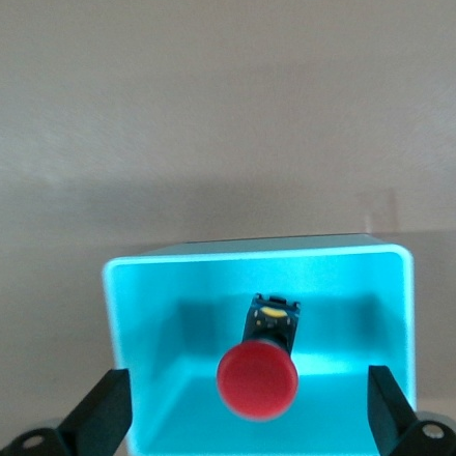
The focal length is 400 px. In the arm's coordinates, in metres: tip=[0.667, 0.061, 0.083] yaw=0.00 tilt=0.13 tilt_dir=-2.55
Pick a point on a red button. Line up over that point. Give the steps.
Red button: pixel (256, 376)
Going straight down, the gripper lands at: (257, 357)
Offset right in the image ≈ 0.000 m
Offset up in the image ≈ -0.009 m
Image right, in the arm's axes = (cos(yaw), sin(yaw)) = (cos(0.00), sin(0.00)) = (1.000, 0.000)
Image up, in the arm's axes = (-sin(yaw), cos(yaw)) = (0.000, 1.000)
Move = offset right × image right + offset up × image up = 0.000 × (1.000, 0.000) + (-0.009) × (0.000, 1.000) = (0.000, -0.009) m
Target = tip + move = (0.667, 0.061) + (0.000, -0.009) = (0.667, 0.052) m
Distance to move = √(0.000² + (-0.009)²) = 0.009 m
Lined up to begin with (within 0.02 m)? 0.009 < 0.02, so yes
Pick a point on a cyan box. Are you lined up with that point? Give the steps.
Cyan box: pixel (180, 297)
Going straight down, the gripper lands at: (257, 357)
Offset right in the image ≈ -0.061 m
Offset up in the image ≈ 0.001 m
Image right, in the arm's axes = (cos(yaw), sin(yaw)) = (cos(0.00), sin(0.00)) = (1.000, 0.000)
Image up, in the arm's axes = (-sin(yaw), cos(yaw)) = (0.000, 1.000)
Move = offset right × image right + offset up × image up = -0.061 × (1.000, 0.000) + 0.001 × (0.000, 1.000) = (-0.061, 0.001) m
Target = tip + move = (0.667, 0.061) + (-0.061, 0.001) = (0.606, 0.062) m
Distance to move = √((-0.061)² + 0.001²) = 0.061 m
Lined up (within 0.02 m)? 0.061 ≥ 0.02, so no
